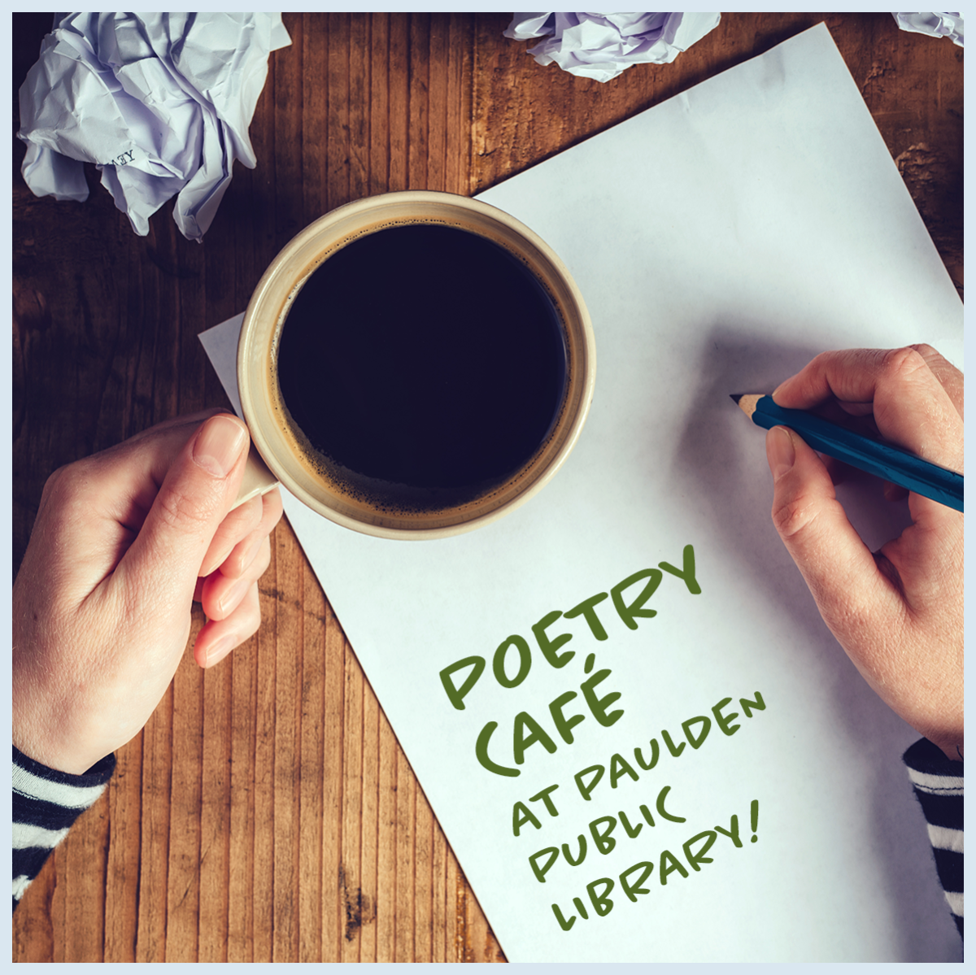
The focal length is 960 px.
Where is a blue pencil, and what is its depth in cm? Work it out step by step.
Position in the image: (859, 450)
Edge pixels: (732, 398), (960, 495)
Size in pixels = sqrt((960 - 732)**2 + (495 - 398)**2) = 248 px
Actual size ~ 6.8 cm
Depth = focal length * actual size / size in pixels = 960 * 6.8 / 248 = 26.3 cm
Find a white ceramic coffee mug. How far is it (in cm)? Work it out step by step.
Position in the image: (272, 325)
Edge pixels: (249, 424), (577, 293)
Size in pixels = sqrt((577 - 249)**2 + (424 - 293)**2) = 353 px
Actual size ~ 9.0 cm
Depth = focal length * actual size / size in pixels = 960 * 9.0 / 353 = 24.5 cm
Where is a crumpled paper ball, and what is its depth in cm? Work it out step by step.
Position in the image: (146, 107)
Edge pixels: (28, 146), (289, 43)
Size in pixels = sqrt((289 - 28)**2 + (146 - 43)**2) = 281 px
Actual size ~ 7.9 cm
Depth = focal length * actual size / size in pixels = 960 * 7.9 / 281 = 27.0 cm
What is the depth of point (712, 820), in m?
0.293
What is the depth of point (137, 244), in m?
0.289
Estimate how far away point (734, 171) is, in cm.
29.6
